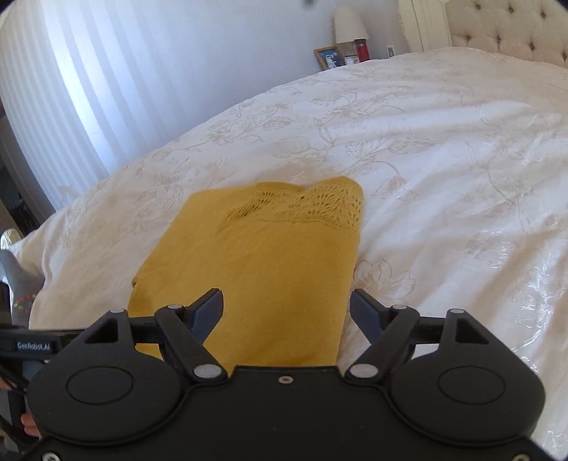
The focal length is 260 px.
Depth comparison of the spot at pixel (x=497, y=201) and the spot at pixel (x=85, y=269): the farther is the spot at pixel (x=85, y=269).
Measured from the camera, the farther of the spot at pixel (x=411, y=113) and the spot at pixel (x=242, y=79) is the spot at pixel (x=242, y=79).
From the camera's viewpoint, the closer of the spot at pixel (x=342, y=283) and the spot at pixel (x=82, y=315) is the spot at pixel (x=342, y=283).
Taking depth into account, the spot at pixel (x=411, y=113) and the spot at pixel (x=497, y=201) are 241 millimeters apart.
In camera coordinates, the spot at pixel (x=444, y=338) has a depth of 66 millimeters.
